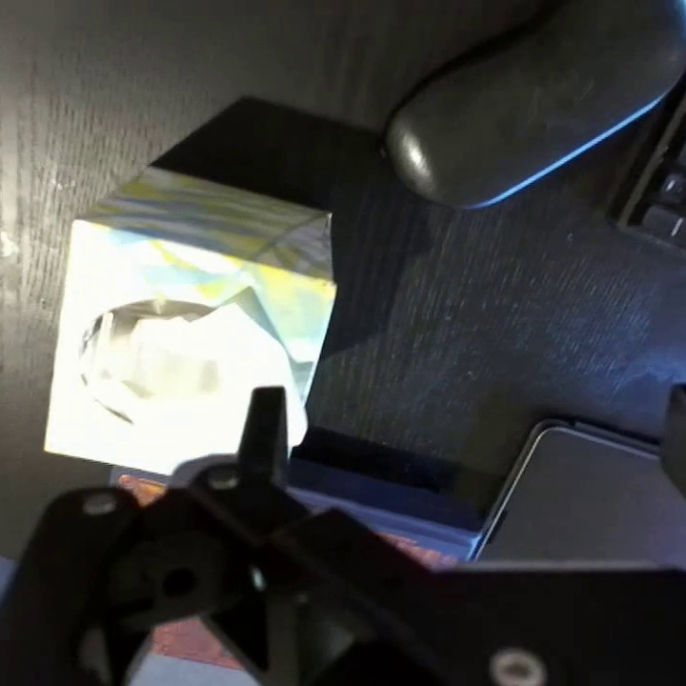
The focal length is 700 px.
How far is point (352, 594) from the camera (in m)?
0.081
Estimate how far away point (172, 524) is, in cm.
11.1
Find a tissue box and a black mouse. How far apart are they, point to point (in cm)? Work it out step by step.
Tissue box: pixel (198, 296), depth ≈ 29.7 cm
Black mouse: pixel (503, 117), depth ≈ 35.3 cm
Gap in the image plane ≈ 17.0 cm
Depth gap = 35.3 - 29.7 = 5.6 cm
Straight-line distance = √(gap in the image plane² + depth gap²) = √(17.0² + 5.6²) = 17.9 cm
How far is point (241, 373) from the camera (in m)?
0.307
